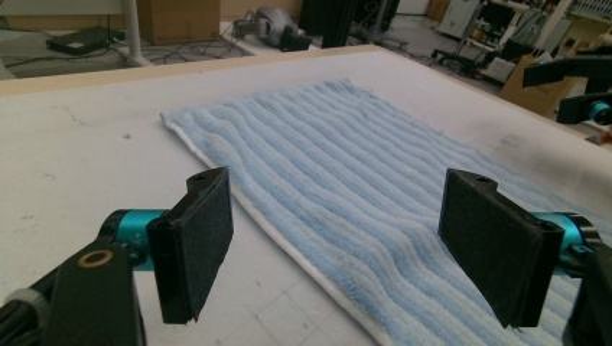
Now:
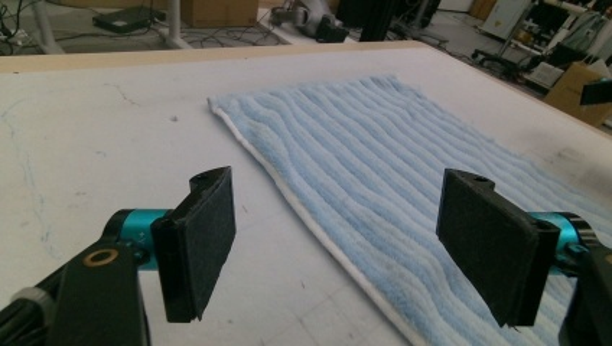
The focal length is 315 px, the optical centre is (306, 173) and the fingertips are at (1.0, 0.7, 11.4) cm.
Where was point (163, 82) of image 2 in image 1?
[115, 101]
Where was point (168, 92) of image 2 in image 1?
[120, 111]
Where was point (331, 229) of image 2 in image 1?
[284, 229]
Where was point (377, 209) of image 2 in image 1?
[329, 206]
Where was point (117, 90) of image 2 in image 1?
[66, 112]
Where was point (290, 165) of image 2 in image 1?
[244, 171]
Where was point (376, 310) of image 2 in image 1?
[329, 299]
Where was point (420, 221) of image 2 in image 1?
[371, 212]
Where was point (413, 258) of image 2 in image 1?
[362, 247]
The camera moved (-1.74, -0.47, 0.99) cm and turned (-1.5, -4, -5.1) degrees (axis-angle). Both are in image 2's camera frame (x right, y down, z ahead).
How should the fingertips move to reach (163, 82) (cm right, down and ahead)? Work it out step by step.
Match in image 1: (115, 101)
Lens distortion: small, but there's too little parallax to triangulate reliably
Depth by eye ≈ 27.1 cm
Right of the camera = (x − centre x) × depth ÷ focal length = (163 − 306) × 27.1 ÷ 315 = -12.3 cm
Down from the camera = (y − centre y) × depth ÷ focal length = (82 − 173) × 27.1 ÷ 315 = -7.8 cm
From the fingertips = (right, down, depth) − fingertips = (-12.3, -7.8, 27.1) − (1.0, 0.7, 11.4) = (-13.3, -8.5, 15.7) cm
Between the fingers? no
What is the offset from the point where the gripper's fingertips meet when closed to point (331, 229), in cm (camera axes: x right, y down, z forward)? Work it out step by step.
Match in image 1: (284, 229)
Lens distortion: small
With the camera's turn undone = (284, 229) rotated by (1.5, 4, 5.1) degrees = (302, 219)
Shift in x = 302 − 331 = -29 px
Pixels from centre = 302 − 306 = -4 px
Depth = (focal length × move right − pixels from centre × move ahead) ÷ shift = (315 × (-1.74) − (-4) × 0.99) ÷ (-29) = (-548.1 − (-3.96)) ÷ (-29) = -544.14 ÷ (-29) = 18.8 cm
Right of the camera = (x − centre x) × depth ÷ focal length = (331 − 306) × 18.8 ÷ 315 = 1.5 cm
Down from the camera = (y − centre y) × depth ÷ focal length = (229 − 173) × 18.8 ÷ 315 = 3.3 cm
From the fingertips = (right, down, depth) − fingertips = (1.5, 3.3, 18.8) − (1.0, 0.7, 11.4) = (0.5, 2.6, 7.4) cm
Between the fingers? no
